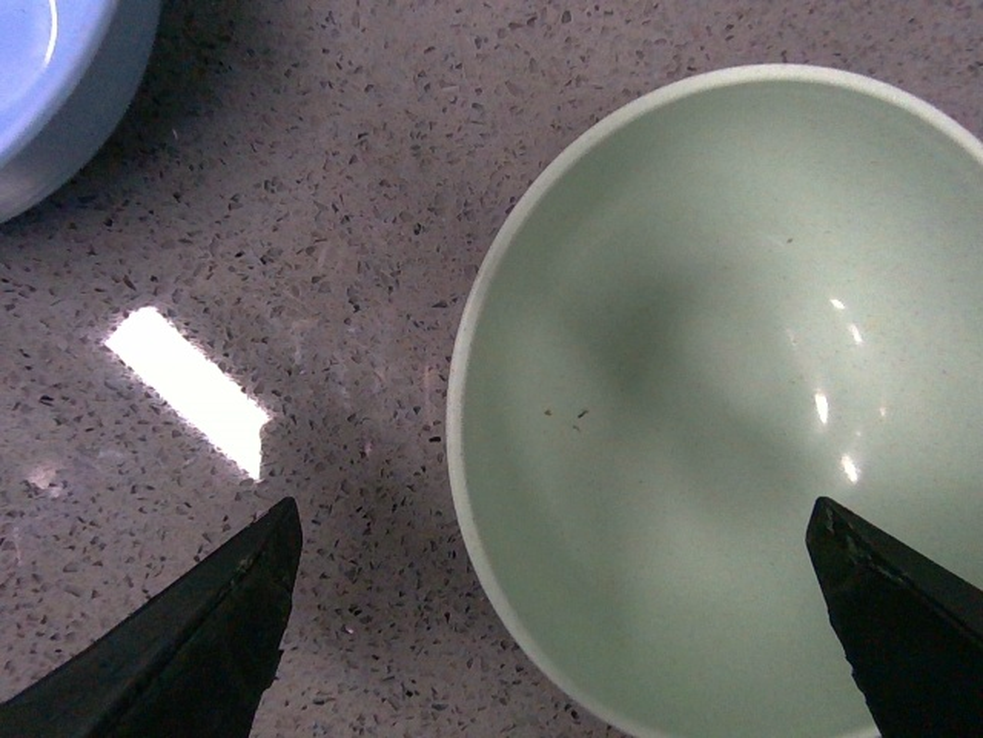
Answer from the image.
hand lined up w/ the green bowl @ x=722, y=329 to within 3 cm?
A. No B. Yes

A

